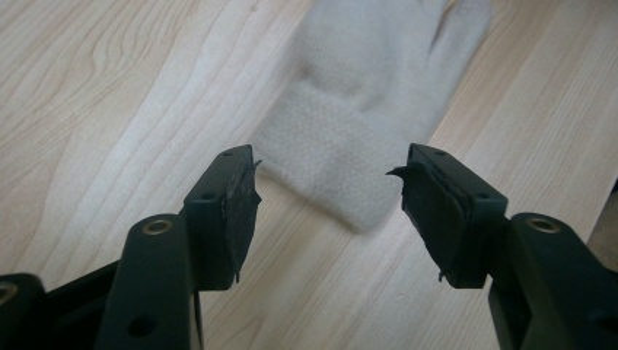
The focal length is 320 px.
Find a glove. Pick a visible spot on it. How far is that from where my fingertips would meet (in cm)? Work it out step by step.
Where the fingertips would meet: at (323, 161), depth ≈ 10.8 cm
Glove: at (381, 53), depth ≈ 17.3 cm
Forward = object depth − fingertip depth = 17.3 − 10.8 = 6.5 cm
Right of the fingertips ≈ 3.5 cm
Down from the fingertips ≈ -6.2 cm
Total distance = √(forward² + right² + down²) = √(6.5² + 3.5² + (-6.2)²) = 9.6 cm
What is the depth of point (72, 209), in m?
0.155
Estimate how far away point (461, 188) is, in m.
0.079
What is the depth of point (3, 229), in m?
0.150
